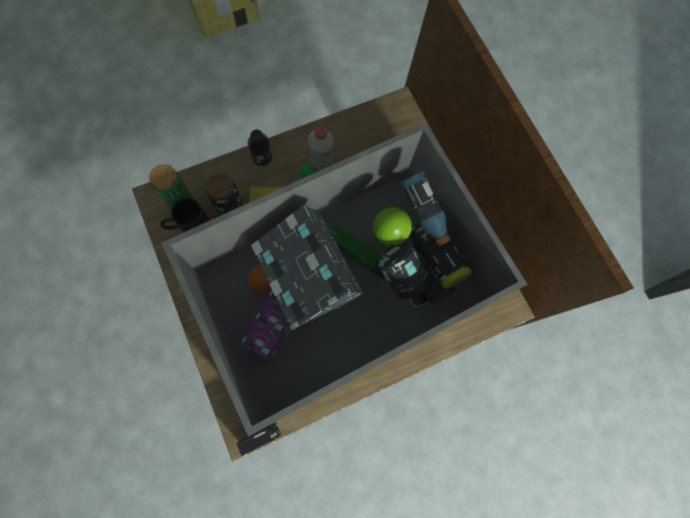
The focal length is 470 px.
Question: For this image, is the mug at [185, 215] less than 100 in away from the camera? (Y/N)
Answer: Y

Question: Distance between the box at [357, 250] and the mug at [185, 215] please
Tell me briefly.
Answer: ~16.9 in

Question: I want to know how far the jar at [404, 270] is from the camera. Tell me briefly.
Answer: 38.3 in.

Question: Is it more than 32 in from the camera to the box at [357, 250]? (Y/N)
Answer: Y

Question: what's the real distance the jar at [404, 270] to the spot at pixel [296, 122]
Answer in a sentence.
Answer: I get 59.5 in.

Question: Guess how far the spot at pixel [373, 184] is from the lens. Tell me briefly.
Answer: About 46.0 in.

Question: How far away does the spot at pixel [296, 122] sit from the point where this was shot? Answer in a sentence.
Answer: The depth is 89.5 in.

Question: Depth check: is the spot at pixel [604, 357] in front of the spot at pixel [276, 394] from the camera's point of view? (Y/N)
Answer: N

